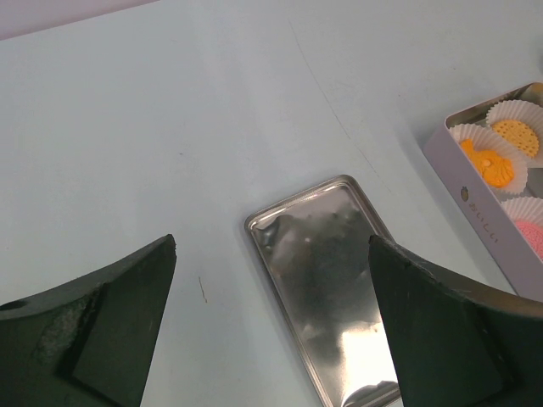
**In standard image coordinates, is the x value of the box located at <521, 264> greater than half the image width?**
yes

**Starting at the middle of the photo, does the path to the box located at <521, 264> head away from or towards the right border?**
towards

